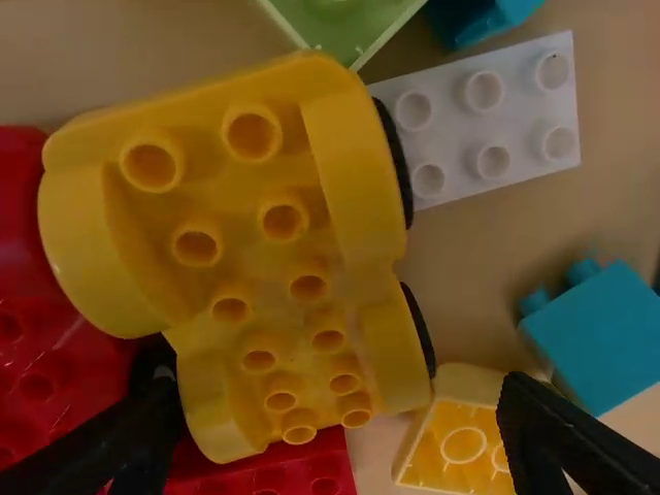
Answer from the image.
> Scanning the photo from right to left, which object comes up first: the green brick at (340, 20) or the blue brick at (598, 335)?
the blue brick
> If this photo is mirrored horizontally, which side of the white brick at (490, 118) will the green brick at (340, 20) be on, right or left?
right
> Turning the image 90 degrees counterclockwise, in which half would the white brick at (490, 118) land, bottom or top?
top
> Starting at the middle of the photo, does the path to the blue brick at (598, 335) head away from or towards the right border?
towards
